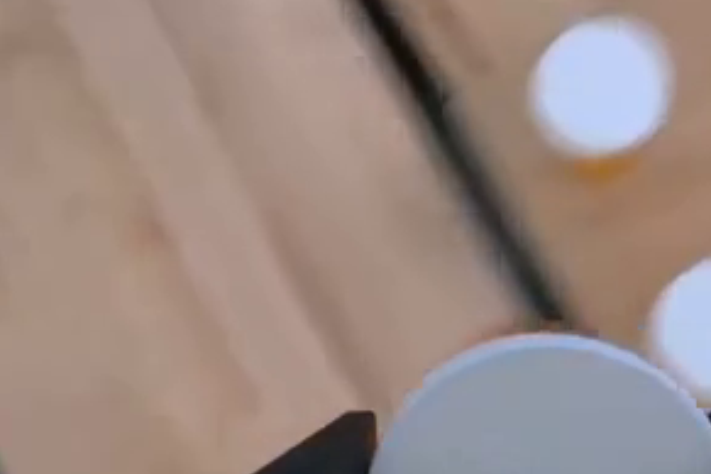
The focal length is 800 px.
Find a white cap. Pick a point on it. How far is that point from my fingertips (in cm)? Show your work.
Where the fingertips would meet: pixel (553, 440), depth ≈ 10.9 cm
White cap: pixel (604, 69), depth ≈ 26.8 cm
Ahead = object depth - fingertip depth = 26.8 - 10.9 = 15.9 cm
Right of the fingertips ≈ 3.3 cm
Down from the fingertips ≈ -9.8 cm
Total distance = √(ahead² + right² + down²) = √(15.9² + 3.3² + (-9.8)²) = 19.0 cm
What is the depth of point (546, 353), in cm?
9.4
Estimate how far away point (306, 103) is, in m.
0.404
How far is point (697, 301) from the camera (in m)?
0.262
